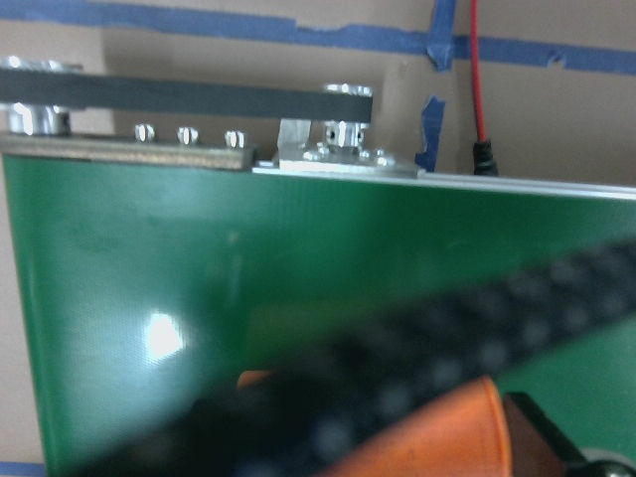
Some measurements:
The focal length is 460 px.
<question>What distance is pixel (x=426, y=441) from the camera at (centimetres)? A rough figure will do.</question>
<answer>14 cm</answer>
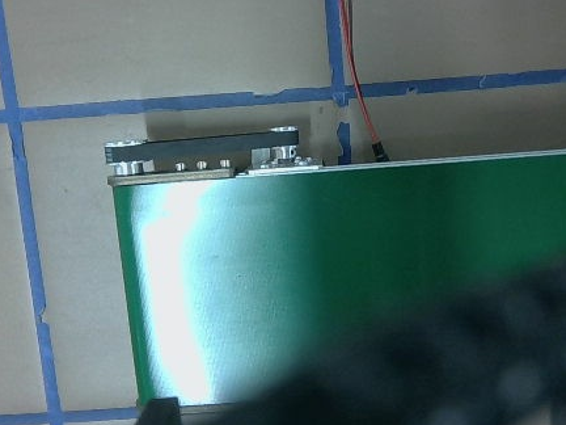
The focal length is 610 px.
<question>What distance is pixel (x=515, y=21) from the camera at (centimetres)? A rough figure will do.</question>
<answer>42 cm</answer>
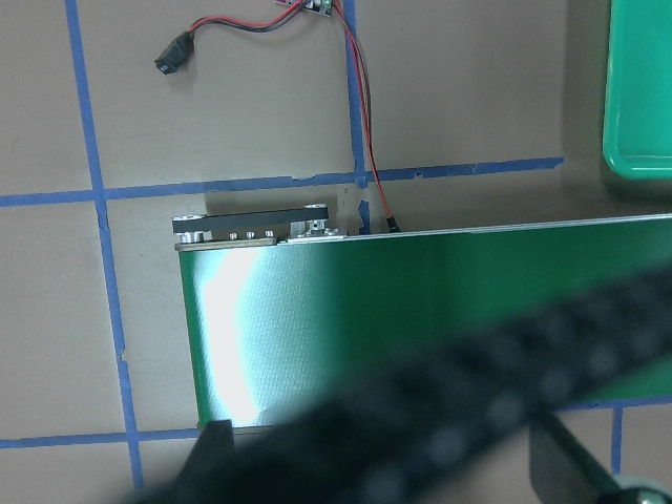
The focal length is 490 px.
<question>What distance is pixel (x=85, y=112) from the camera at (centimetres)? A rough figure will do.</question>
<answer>43 cm</answer>
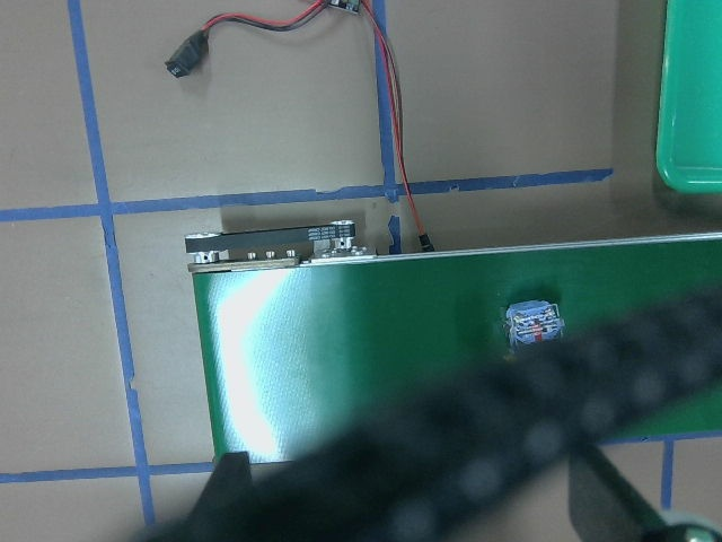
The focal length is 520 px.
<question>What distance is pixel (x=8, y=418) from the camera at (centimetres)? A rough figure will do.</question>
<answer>47 cm</answer>
